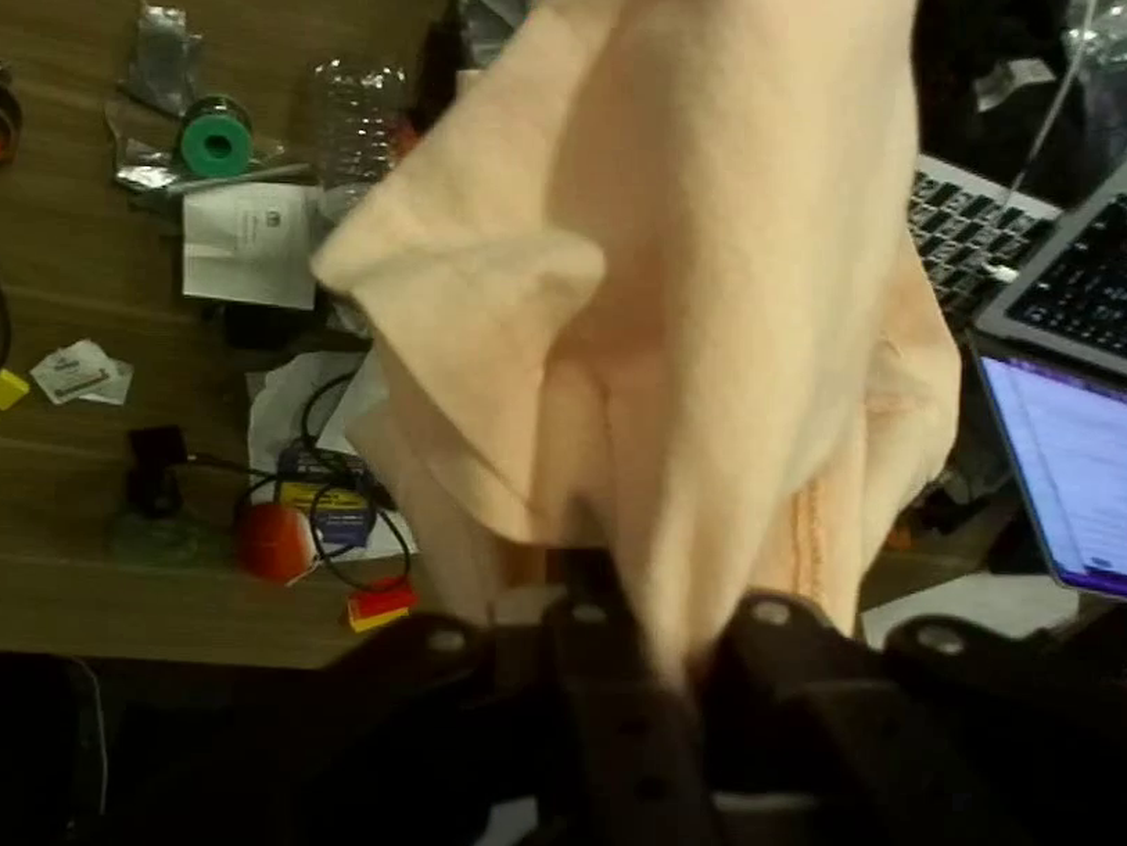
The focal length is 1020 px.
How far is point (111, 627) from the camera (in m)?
1.118
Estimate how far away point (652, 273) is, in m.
0.130
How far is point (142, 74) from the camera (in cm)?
68.7
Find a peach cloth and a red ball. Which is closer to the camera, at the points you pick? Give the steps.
Peach cloth: pixel (738, 205), depth: about 12.1 cm
Red ball: pixel (273, 541), depth: about 97.9 cm
Compare the depths: 12.1 < 97.9
Answer: peach cloth
